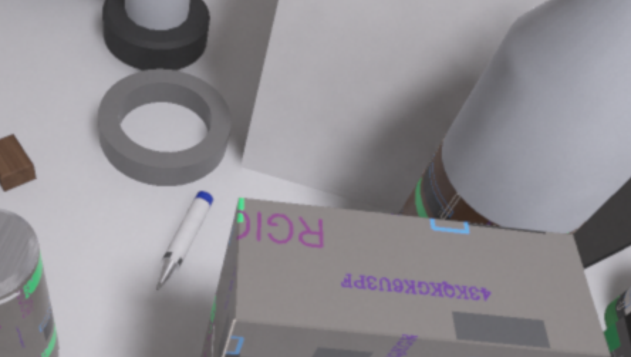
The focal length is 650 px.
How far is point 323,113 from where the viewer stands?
479mm

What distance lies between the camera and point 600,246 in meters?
0.57

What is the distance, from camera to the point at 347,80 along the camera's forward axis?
1.486 feet

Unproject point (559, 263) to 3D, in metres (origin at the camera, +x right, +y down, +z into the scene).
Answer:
(0.107, 0.038, 0.304)

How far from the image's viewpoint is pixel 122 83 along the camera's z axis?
535mm

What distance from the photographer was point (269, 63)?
1.486ft

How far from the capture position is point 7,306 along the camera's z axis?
0.992 feet

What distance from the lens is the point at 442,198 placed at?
1.238ft

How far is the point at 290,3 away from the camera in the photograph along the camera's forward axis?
0.41 metres

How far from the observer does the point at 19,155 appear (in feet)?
1.55
